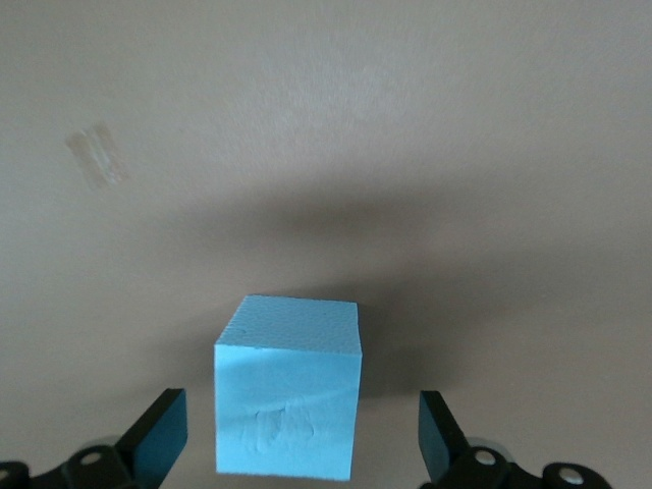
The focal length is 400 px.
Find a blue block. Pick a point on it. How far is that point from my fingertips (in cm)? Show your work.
Where the fingertips would meet: pixel (304, 398), depth ≈ 16.4 cm
Blue block: pixel (288, 354), depth ≈ 14.6 cm
Forward = object depth - fingertip depth = 14.6 - 16.4 = -1.8 cm
Right of the fingertips ≈ -0.5 cm
Down from the fingertips ≈ -2.3 cm
Total distance = √(forward² + right² + down²) = √((-1.8)² + (-0.5)² + (-2.3)²) = 3.0 cm
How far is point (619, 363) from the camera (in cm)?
22.2
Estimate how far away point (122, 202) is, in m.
0.200
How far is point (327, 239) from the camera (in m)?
0.205
